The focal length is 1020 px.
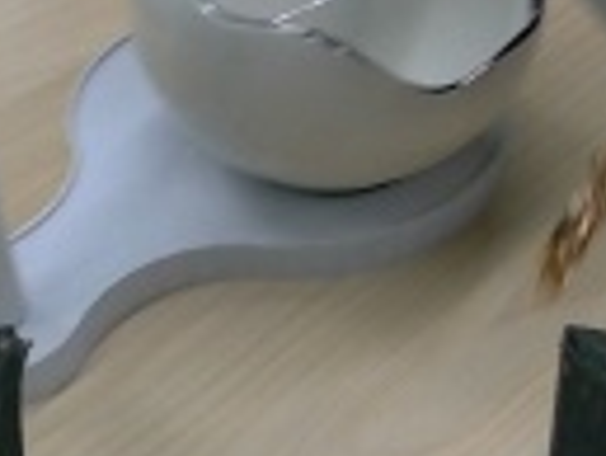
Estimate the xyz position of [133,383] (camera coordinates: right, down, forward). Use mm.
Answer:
(-53, 48, 312)

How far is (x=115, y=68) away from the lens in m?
0.42

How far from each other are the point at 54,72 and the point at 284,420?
215 millimetres

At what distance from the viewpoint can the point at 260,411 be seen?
0.998 ft

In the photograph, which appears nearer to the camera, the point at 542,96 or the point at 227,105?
the point at 227,105

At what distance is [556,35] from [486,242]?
0.14 metres

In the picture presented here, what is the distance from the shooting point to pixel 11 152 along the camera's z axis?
40.1cm

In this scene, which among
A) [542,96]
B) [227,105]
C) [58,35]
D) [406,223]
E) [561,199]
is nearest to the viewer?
[227,105]

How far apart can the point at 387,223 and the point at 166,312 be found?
80mm

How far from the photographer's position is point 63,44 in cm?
46.1

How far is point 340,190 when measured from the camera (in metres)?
0.34

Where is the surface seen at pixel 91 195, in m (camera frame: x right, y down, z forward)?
(-0.075, -0.011, 0.359)

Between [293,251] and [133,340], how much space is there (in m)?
0.06

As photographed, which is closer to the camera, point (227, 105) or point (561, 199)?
point (227, 105)

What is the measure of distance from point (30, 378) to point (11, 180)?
4.42 inches

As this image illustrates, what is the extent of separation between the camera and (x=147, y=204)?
355mm

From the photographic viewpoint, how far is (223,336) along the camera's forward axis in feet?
1.07

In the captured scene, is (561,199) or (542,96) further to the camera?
(542,96)

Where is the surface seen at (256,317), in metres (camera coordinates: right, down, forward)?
(-0.016, 0.030, 0.334)

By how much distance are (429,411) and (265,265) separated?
0.247 ft

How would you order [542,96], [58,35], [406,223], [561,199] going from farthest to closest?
1. [58,35]
2. [542,96]
3. [561,199]
4. [406,223]

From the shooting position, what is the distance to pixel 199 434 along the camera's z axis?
0.30 metres

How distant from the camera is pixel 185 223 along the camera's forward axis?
346 mm
